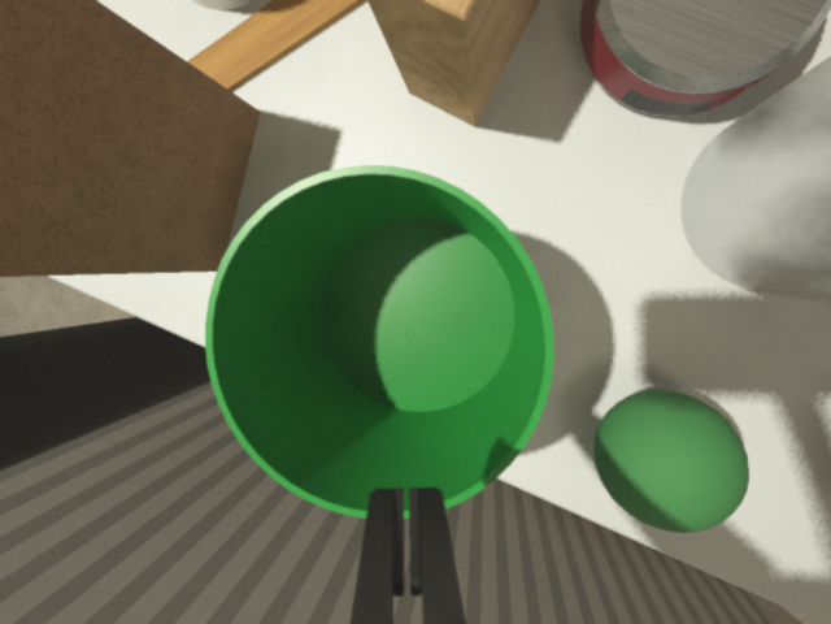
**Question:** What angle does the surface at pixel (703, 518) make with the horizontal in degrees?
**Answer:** 27

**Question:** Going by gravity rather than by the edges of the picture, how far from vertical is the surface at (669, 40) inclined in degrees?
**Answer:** 90

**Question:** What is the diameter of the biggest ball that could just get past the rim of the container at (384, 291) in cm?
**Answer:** 10.4

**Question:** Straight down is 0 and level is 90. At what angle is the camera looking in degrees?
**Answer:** 11

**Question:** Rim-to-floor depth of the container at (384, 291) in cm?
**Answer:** 8.6

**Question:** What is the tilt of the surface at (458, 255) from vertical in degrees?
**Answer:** 90

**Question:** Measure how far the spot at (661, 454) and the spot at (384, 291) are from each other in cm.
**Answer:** 13.6

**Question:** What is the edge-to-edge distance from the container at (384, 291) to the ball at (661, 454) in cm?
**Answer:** 4.4

